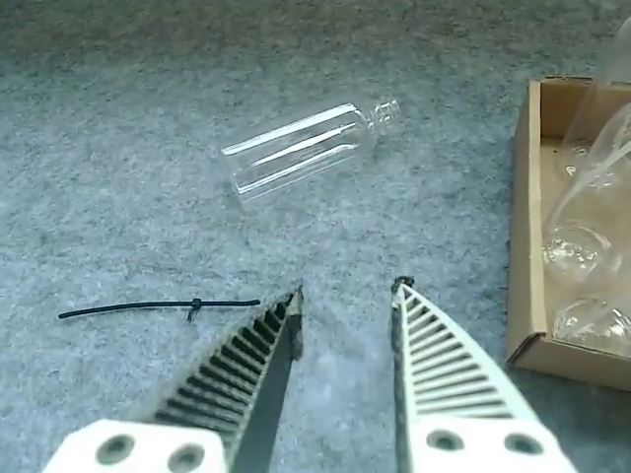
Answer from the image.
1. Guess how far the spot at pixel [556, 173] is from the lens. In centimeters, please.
Approximately 25.9 centimeters.
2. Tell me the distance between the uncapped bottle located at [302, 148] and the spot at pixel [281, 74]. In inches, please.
I get 3.1 inches.
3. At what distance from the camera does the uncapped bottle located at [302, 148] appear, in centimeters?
The camera is 29.0 centimeters from the uncapped bottle located at [302, 148].
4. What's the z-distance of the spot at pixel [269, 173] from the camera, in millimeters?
Somewhere near 281 millimeters.
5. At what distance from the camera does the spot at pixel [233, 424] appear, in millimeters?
86 millimeters from the camera.
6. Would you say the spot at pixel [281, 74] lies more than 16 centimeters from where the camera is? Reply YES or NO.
YES
